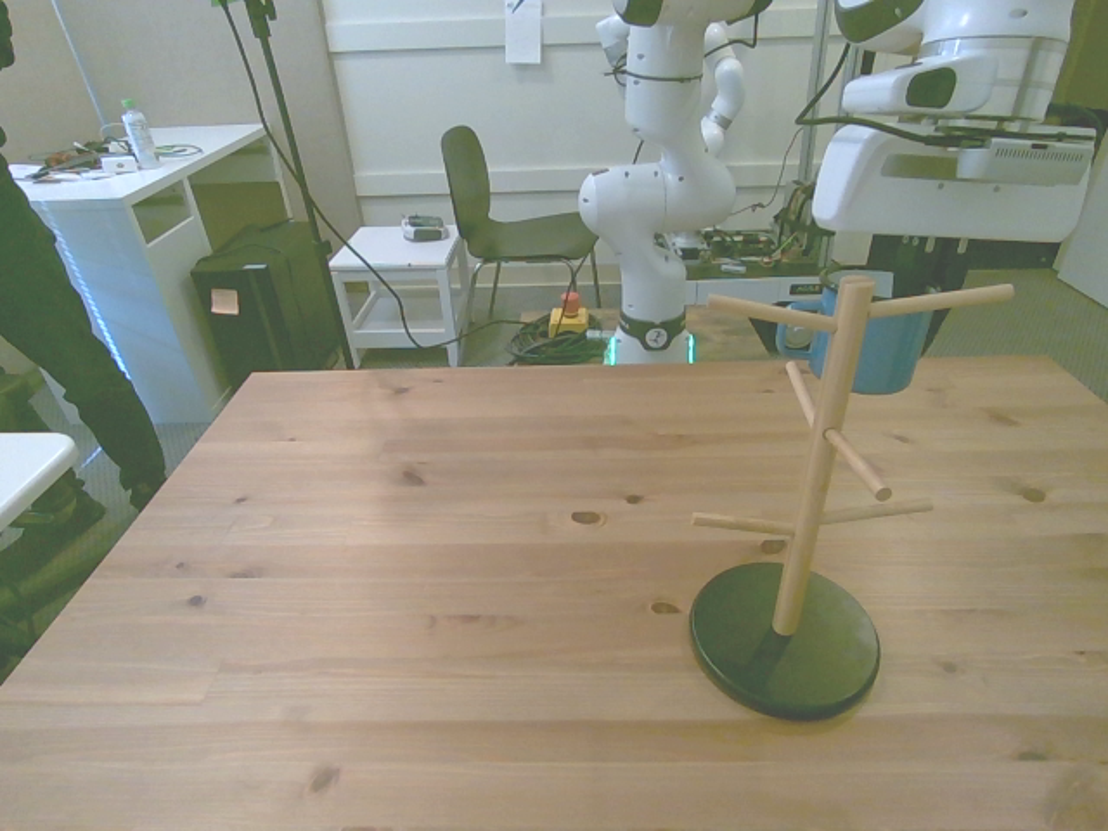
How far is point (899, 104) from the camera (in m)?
0.44
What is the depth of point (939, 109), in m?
0.45
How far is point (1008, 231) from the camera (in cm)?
50.2
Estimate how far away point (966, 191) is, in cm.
48.5
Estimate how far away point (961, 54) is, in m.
0.44
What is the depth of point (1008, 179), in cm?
48.6
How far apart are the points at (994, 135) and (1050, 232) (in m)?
0.10
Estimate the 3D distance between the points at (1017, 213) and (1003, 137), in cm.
6.4
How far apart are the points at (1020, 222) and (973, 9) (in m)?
0.15
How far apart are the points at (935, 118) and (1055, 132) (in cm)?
10.1
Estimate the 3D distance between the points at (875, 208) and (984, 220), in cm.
8.8
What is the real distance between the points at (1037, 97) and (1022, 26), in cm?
4.6
